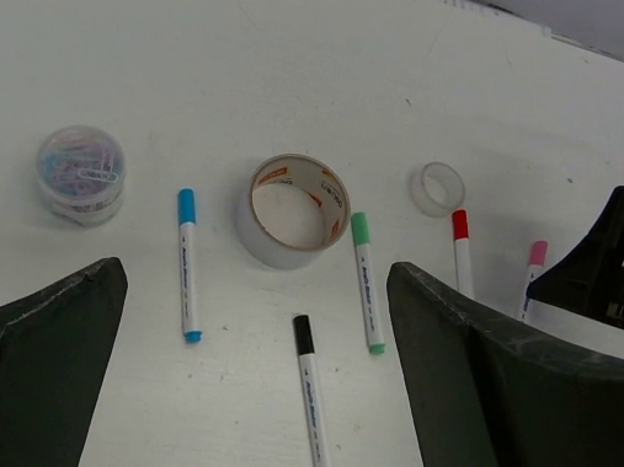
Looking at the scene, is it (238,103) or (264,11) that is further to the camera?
(264,11)

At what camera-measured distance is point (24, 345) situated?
0.088 metres

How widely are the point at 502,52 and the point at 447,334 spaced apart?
0.595 m

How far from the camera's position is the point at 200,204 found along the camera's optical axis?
396 millimetres

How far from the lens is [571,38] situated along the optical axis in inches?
27.52

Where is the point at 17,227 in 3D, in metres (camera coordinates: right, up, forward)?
(-0.217, 0.004, 0.339)

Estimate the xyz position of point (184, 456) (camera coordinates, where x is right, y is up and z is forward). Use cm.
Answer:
(-8.8, -15.3, 32.8)

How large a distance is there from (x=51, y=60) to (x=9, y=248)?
172mm

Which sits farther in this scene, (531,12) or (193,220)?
(531,12)

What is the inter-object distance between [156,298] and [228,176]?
0.399 ft

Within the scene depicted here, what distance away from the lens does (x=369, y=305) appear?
1.347 feet

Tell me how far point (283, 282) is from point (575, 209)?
349 millimetres

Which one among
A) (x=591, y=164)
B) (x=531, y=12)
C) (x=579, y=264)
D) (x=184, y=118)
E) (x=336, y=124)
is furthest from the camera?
(x=531, y=12)

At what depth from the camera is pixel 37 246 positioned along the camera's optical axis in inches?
13.36

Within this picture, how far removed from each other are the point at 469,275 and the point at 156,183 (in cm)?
29.3

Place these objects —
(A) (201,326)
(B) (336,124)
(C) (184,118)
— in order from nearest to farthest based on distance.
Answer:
(A) (201,326) → (C) (184,118) → (B) (336,124)

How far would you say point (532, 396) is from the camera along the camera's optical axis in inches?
2.78

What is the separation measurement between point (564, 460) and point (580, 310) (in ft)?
1.174

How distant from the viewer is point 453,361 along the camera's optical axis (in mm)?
100

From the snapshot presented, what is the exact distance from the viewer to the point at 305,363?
37.5 centimetres

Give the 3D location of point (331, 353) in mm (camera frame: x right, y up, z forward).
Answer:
(15, -96, 392)

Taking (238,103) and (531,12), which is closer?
(238,103)

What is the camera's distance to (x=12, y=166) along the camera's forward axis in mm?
352
